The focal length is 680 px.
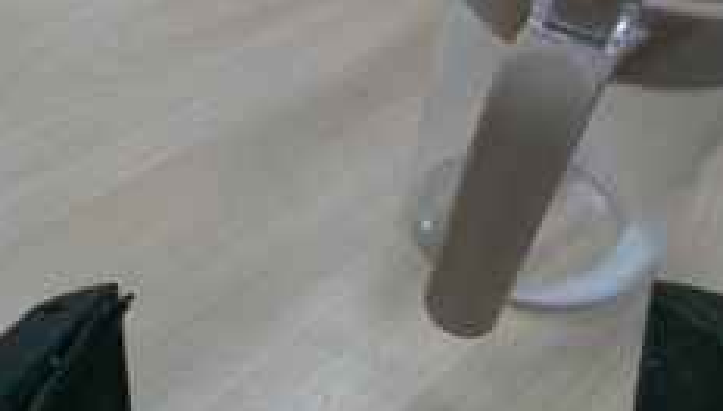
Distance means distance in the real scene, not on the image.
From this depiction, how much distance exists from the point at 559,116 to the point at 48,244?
0.145 metres

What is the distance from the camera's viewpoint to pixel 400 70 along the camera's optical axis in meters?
0.273

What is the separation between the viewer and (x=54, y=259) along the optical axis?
0.613 ft

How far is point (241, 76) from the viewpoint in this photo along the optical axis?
25.8 cm

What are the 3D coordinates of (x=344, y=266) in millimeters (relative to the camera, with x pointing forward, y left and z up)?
(199, 5, -18)

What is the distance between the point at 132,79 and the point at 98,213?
0.069 meters

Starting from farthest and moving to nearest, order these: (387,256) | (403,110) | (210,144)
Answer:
(403,110), (210,144), (387,256)

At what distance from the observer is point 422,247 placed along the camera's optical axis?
0.206 meters

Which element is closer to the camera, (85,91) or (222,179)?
(222,179)

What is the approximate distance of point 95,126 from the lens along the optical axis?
0.229 metres

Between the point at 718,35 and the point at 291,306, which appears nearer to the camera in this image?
the point at 718,35

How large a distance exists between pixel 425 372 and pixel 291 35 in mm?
161

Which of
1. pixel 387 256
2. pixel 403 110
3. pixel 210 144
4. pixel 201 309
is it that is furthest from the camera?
pixel 403 110

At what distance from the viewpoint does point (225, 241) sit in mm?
200

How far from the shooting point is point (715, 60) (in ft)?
0.442

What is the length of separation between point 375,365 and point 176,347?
0.172 ft

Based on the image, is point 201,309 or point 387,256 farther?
point 387,256

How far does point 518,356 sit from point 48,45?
20.7 cm

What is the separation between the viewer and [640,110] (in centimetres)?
14.6

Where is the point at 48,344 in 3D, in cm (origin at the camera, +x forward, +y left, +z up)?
(7.5, 3.6, -1.6)

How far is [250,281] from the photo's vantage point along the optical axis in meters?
0.190

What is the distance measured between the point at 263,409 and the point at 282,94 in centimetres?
12.8

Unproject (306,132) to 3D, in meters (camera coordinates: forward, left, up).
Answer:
(0.239, 0.019, 0.025)
